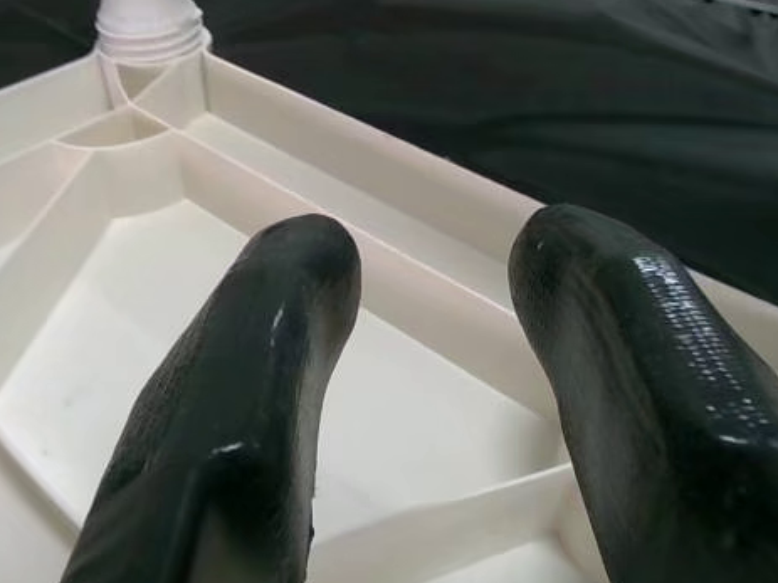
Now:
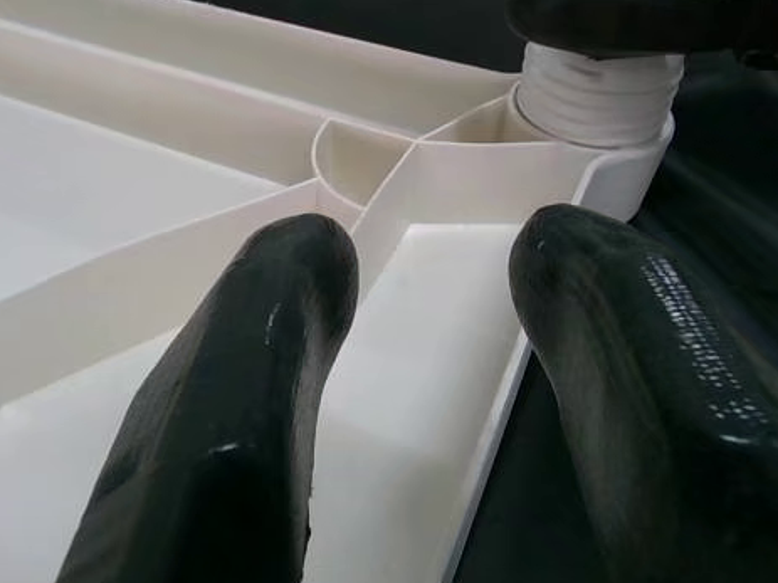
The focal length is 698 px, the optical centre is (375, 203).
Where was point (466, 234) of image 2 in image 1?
hidden
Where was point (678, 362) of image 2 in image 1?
on the gripper
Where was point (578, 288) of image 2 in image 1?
on the gripper
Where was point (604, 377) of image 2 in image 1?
on the gripper
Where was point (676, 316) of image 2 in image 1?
on the gripper
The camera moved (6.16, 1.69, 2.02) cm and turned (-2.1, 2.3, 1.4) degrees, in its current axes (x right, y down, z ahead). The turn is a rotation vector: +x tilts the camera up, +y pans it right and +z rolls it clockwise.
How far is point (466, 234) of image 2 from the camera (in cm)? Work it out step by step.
Match in image 1: hidden, so can't triangulate
Depth by eye ≈ 22.1 cm
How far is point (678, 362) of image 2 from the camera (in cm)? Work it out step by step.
Match in image 1: it moves with the camera, so can't triangulate
Depth by eye ≈ 6.1 cm
